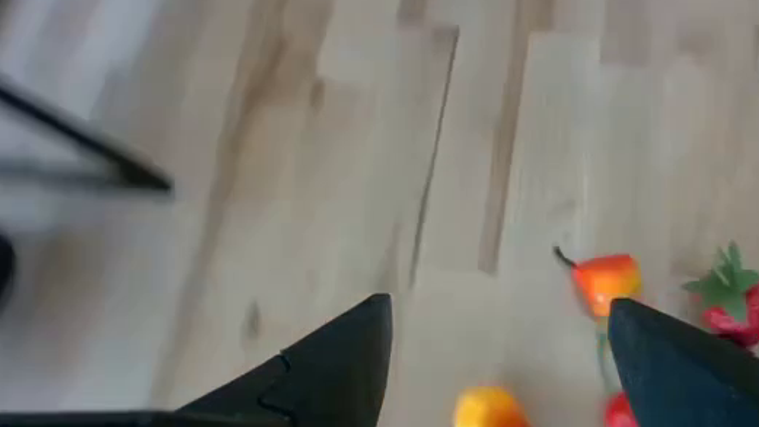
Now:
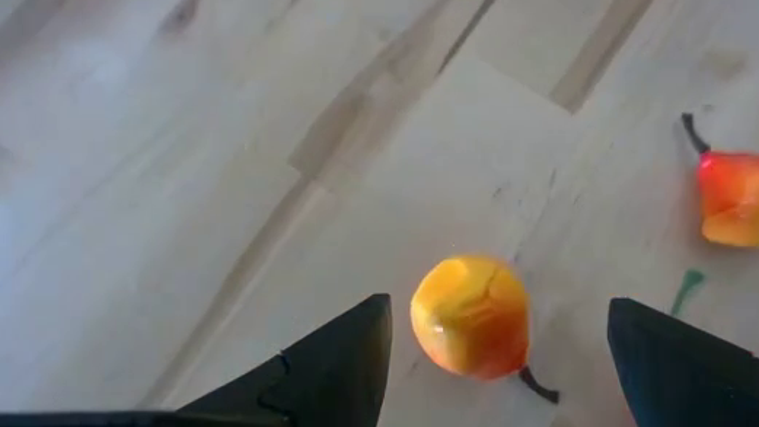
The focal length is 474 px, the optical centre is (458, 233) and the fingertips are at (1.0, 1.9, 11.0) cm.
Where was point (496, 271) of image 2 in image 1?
[491, 394]
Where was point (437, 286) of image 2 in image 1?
[464, 417]
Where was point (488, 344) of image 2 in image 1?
out of view
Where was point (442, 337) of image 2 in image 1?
out of view
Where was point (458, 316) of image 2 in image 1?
out of view
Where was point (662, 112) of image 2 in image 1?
[542, 249]
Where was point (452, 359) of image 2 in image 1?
out of view
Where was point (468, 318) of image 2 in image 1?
[488, 426]
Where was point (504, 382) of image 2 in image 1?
out of view
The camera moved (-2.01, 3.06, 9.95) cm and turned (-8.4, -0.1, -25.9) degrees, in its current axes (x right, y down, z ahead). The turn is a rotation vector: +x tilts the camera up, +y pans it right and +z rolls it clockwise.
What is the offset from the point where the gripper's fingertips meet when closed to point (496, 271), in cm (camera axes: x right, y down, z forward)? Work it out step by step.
Match in image 1: (491, 394)
Lens distortion: small
Without the rotation = (491, 394) rotated by (8.4, 0.1, 25.9) degrees = (435, 320)
Parallax in x = 435 - 496 = -61 px
Pixels from centre = 435 - 458 = -23 px
Depth = (focal length * move right - pixels from centre * move ahead) / parallax = (474 * (-2.01) - (-23) * 9.95) / (-61) = (-952.74 - (-228.85)) / (-61) = -723.89 / (-61) = 11.9 cm
Right of the camera = (x - centre x) * depth / focal length = (496 - 458) * 11.9 / 474 = 1.0 cm
Down from the camera = (y - centre y) * depth / focal length = (271 - 233) * 11.9 / 474 = 1.0 cm
Offset = (right, down, depth) - fingertips = (1.0, 1.0, 11.9) - (1.0, 1.9, 11.0) = (0.0, -0.9, 0.9) cm
Is that point where the fingertips would close? maybe
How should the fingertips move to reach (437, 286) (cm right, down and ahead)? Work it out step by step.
Match in image 1: (464, 417)
Lens distortion: small
Without the rotation = (464, 417) rotated by (8.4, 0.1, 25.9) degrees = (402, 328)
Parallax in y = 328 - 286 = 42 px
Pixels from centre = 328 - 233 = 95 px
Depth = (focal length * move down - pixels from centre * move ahead) / parallax = (474 * 3.06 - 95 * 9.95) / 42 = (1450.44 - 945.25) / 42 = 505.19 / 42 = 12.0 cm
Right of the camera = (x - centre x) * depth / focal length = (437 - 458) * 12.0 / 474 = -0.5 cm
Down from the camera = (y - centre y) * depth / focal length = (286 - 233) * 12.0 / 474 = 1.3 cm
Offset = (right, down, depth) - fingertips = (-0.5, 1.3, 12.0) - (1.0, 1.9, 11.0) = (-1.5, -0.6, 1.0) cm
Is that point where the fingertips would close? maybe
